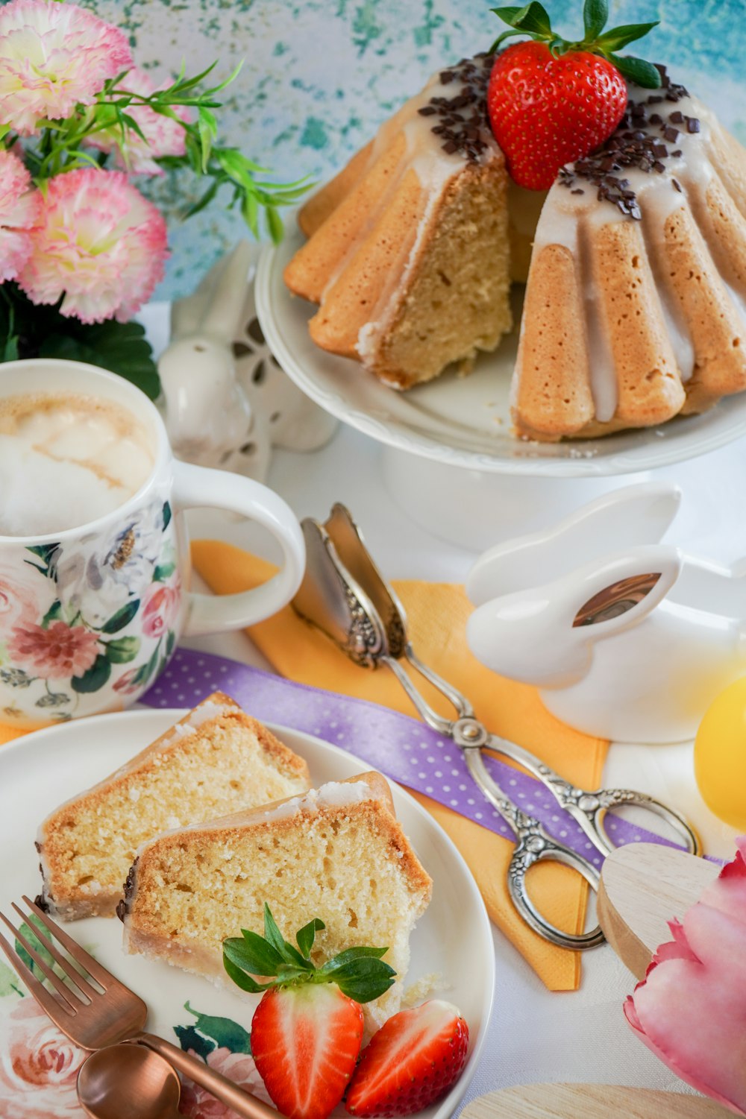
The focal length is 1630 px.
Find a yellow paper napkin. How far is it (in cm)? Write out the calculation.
Position in the image: (491, 708)
Endpoints: (215, 540), (585, 910)
Span in the image = √((585 - 215)² + (910 - 540)²) = 523 px
Physical span ≈ 18.2 cm
Distance from the camera = focal length × physical span / span in the image = 1630 × 18.2 / 523 = 56.7 cm
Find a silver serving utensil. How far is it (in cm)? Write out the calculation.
Position in the image: (386, 641)
Endpoints: (303, 524), (602, 940)
Span in the image = √((602 - 303)² + (940 - 524)²) = 512 px
Physical span ≈ 17.9 cm
Distance from the camera = focal length × physical span / span in the image = 1630 × 17.9 / 512 = 57.0 cm
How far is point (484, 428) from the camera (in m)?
0.60
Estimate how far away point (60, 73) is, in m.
0.52
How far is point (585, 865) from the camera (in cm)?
51.3
